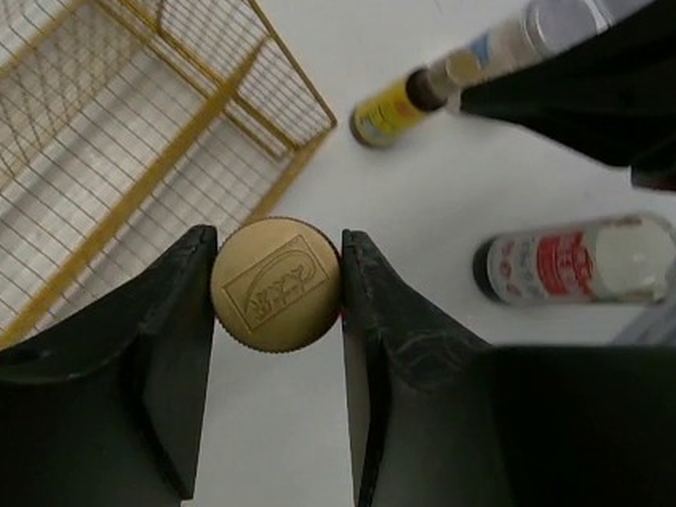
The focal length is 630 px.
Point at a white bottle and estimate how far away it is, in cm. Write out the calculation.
Position in the image: (628, 259)
Opposite edges: (629, 216), (630, 303)
Size in pixels = sqrt((630 - 629)^2 + (303 - 216)^2) = 87 px
Physical size ≈ 5.9 cm
Depth = focal length * physical size / size in pixels = 630 * 5.9 / 87 = 42.7 cm
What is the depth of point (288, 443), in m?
0.49
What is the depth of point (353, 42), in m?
0.58
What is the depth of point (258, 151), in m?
0.53
